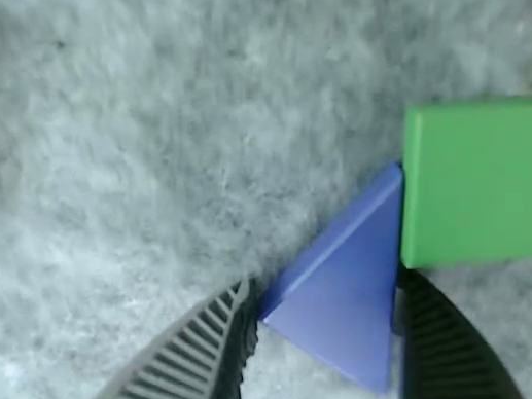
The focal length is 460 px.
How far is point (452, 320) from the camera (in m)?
0.103
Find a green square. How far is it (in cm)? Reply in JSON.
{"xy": [488, 182], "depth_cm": 10.0}
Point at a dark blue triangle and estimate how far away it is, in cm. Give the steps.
Pixel: (339, 301)
Edges: (284, 270), (395, 277)
Apparent size = √((395 − 284)² + (277 − 270)²) = 111 px
Actual size ≈ 2.7 cm
Depth = focal length × actual size ÷ apparent size = 460 × 2.7 ÷ 111 = 11.2 cm
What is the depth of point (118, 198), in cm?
10.9
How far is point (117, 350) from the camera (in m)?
0.129
